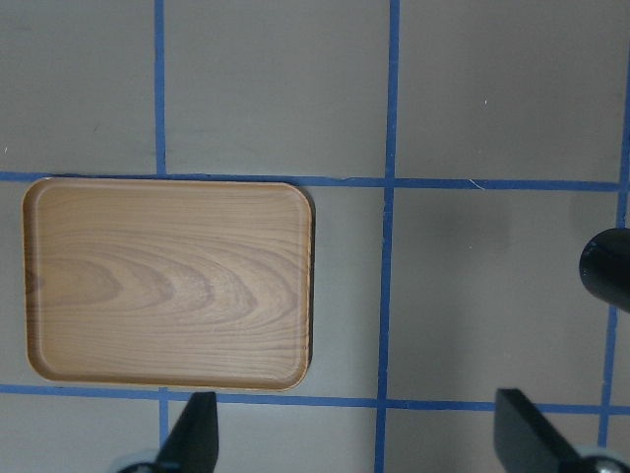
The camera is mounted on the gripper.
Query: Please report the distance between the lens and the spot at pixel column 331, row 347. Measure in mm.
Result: 499
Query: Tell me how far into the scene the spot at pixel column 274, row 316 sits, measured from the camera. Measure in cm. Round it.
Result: 50
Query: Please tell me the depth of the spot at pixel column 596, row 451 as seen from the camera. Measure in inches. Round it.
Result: 20
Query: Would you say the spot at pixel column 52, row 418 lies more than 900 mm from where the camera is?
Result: nope
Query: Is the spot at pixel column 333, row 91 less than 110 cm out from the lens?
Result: yep
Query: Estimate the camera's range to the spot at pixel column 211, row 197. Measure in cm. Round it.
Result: 49
